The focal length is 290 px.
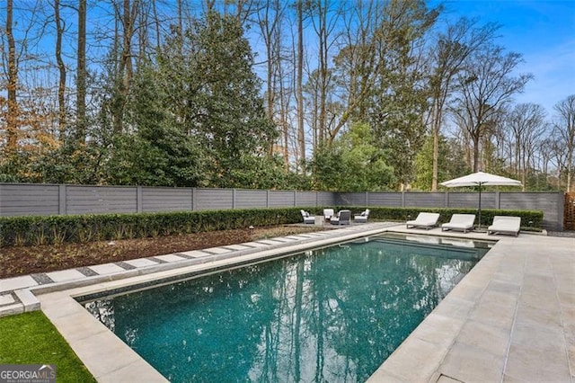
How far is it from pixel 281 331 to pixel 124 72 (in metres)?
12.3

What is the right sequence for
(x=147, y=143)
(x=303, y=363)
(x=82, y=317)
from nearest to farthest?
(x=303, y=363)
(x=82, y=317)
(x=147, y=143)

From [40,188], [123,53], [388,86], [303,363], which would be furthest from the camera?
[388,86]

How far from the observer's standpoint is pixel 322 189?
17.6 meters

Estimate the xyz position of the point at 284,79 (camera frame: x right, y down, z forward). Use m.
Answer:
(-0.23, -8.03, 20.61)

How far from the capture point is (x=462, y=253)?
815 cm

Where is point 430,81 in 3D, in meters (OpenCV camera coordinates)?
(9.95, -7.64, 19.94)

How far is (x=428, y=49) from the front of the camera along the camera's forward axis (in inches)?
784

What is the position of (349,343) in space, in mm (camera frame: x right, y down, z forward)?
(708, 1752, 3305)

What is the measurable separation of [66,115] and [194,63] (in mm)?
5290

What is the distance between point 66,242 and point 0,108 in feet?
19.4

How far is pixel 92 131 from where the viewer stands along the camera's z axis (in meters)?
9.78

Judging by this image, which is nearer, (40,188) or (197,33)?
(40,188)

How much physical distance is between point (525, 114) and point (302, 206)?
82.4 ft

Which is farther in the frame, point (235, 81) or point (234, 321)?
point (235, 81)

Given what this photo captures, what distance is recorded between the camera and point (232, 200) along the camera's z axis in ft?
39.6

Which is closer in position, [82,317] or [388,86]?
[82,317]

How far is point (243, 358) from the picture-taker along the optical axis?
9.80 ft

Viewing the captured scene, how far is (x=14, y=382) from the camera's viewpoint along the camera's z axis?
230 cm

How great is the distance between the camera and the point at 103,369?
8.00ft

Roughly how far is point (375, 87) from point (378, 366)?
20.7 meters

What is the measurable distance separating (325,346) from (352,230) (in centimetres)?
841

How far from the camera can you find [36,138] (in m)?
9.92
